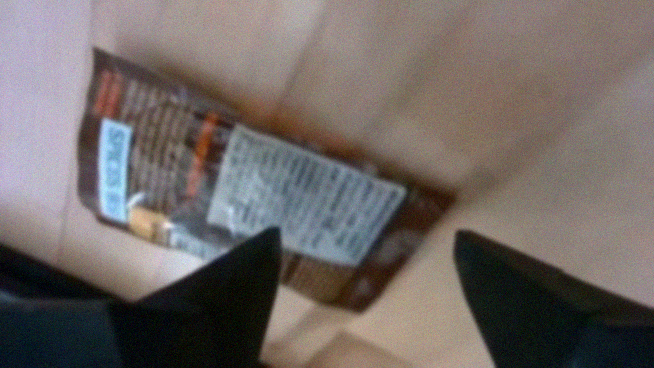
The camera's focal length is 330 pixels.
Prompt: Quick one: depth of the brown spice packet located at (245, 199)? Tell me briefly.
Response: Roughly 133 millimetres from the viewpoint.

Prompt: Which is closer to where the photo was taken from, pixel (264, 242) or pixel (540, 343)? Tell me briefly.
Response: Pixel (540, 343) is in front.

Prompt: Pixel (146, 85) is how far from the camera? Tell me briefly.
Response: It's 114 millimetres away.

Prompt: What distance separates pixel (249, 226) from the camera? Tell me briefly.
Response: Estimated at 140 millimetres.

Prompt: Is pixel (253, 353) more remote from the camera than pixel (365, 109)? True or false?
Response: false

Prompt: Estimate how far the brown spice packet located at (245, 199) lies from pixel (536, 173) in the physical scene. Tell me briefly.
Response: That's roughly 106 millimetres.

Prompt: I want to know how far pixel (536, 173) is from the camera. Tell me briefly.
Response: Approximately 109 millimetres.

